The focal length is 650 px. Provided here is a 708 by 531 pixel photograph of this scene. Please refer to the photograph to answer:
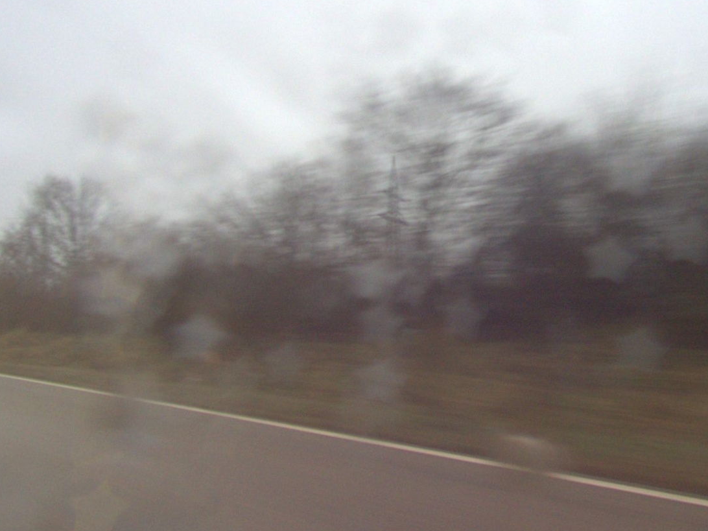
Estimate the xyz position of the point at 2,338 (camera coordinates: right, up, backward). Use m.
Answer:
(-14.89, -3.09, -29.18)

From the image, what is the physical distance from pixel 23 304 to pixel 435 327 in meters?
22.1

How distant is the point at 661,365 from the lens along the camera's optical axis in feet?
27.8

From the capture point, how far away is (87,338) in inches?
913

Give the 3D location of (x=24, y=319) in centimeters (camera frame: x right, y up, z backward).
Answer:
(-1469, -242, -3066)

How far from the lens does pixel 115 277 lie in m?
22.8

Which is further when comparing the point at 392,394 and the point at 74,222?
the point at 74,222

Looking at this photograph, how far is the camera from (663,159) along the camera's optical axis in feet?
35.3

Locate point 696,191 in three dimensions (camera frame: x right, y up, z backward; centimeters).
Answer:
(537, 114, -973)

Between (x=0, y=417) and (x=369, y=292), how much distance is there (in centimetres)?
706

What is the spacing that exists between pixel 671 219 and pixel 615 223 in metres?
1.08

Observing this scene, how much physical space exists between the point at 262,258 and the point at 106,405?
694 centimetres

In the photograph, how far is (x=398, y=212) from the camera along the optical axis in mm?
17979

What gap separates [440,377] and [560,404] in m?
2.38

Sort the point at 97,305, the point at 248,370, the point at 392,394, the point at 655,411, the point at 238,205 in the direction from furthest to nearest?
the point at 97,305, the point at 238,205, the point at 248,370, the point at 392,394, the point at 655,411

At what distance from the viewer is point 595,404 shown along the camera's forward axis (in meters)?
8.28

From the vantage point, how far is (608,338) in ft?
31.4

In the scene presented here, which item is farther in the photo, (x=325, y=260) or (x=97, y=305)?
(x=97, y=305)

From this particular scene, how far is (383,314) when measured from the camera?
14.4m

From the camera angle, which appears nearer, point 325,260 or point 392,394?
point 392,394

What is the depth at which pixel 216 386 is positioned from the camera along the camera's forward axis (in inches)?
548

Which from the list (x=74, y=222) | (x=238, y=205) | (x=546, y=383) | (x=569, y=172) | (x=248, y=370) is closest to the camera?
(x=546, y=383)

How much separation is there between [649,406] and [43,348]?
72.5ft
